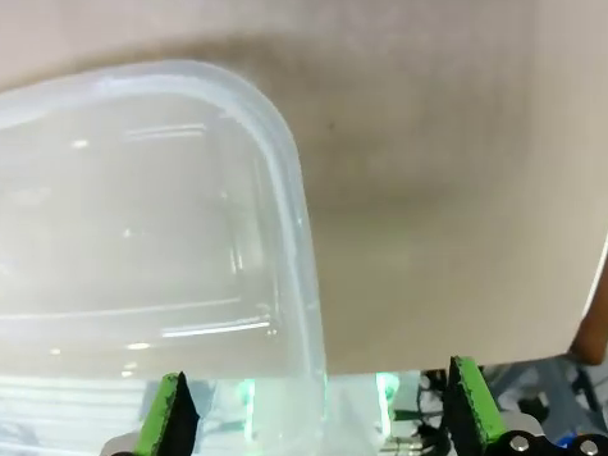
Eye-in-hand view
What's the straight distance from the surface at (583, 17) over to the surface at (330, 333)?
24.5 centimetres.
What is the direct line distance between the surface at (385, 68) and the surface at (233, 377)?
22.6 centimetres.
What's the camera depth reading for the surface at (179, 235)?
26.0 centimetres.
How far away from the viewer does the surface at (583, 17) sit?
19.8 centimetres.
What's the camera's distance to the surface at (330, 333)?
29.6 centimetres.
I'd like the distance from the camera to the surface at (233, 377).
31.5 centimetres.
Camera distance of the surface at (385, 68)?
21.7 centimetres.
